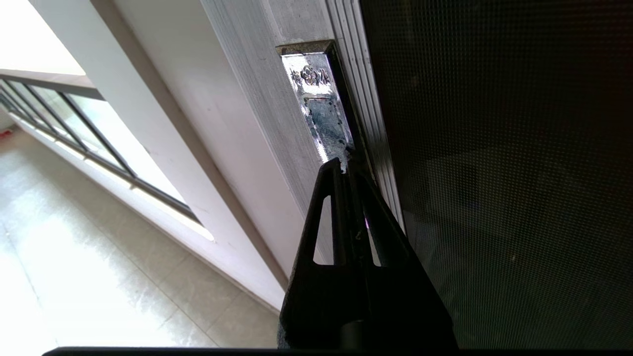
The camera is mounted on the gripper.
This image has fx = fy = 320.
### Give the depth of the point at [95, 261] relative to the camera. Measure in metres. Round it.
2.5 m

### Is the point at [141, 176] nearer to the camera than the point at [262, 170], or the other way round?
The point at [262, 170]

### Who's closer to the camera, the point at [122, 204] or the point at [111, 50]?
The point at [111, 50]

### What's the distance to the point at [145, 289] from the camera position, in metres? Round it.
2.1 m

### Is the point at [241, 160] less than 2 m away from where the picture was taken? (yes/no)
Yes

